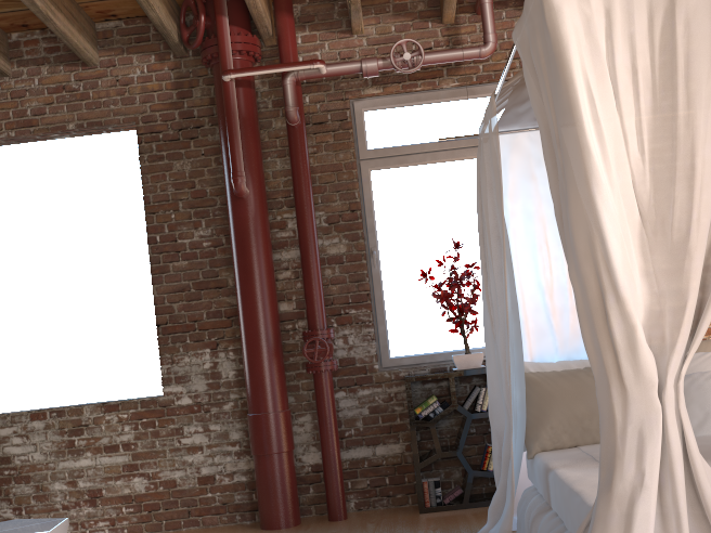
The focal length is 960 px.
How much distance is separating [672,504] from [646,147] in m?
1.01

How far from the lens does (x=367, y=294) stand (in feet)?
20.4

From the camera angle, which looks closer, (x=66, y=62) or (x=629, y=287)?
(x=629, y=287)

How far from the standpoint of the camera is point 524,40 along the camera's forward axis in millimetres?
3167

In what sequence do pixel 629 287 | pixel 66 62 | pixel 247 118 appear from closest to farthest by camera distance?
1. pixel 629 287
2. pixel 247 118
3. pixel 66 62

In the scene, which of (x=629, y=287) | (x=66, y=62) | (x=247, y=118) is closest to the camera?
(x=629, y=287)

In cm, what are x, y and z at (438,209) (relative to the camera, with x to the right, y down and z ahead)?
(55, -37, 631)

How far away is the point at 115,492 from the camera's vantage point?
20.4 feet

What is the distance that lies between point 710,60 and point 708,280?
616 millimetres

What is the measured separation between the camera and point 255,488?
6.16m

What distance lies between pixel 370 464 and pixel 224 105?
2437 millimetres

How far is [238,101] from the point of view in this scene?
602 cm

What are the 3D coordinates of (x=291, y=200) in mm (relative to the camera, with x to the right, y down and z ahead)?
(-420, -425, 6273)

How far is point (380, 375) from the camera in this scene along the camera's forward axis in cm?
616

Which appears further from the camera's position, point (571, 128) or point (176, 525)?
point (176, 525)

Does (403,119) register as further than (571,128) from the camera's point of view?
Yes

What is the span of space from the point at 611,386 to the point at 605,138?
70 cm

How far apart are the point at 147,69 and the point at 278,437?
2.56 m

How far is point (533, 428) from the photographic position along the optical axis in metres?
4.50

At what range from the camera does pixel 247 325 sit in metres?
5.94

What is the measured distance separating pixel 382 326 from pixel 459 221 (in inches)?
33.7

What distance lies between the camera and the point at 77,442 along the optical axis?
6248mm

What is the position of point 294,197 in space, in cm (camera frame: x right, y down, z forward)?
(-39, -43, 606)
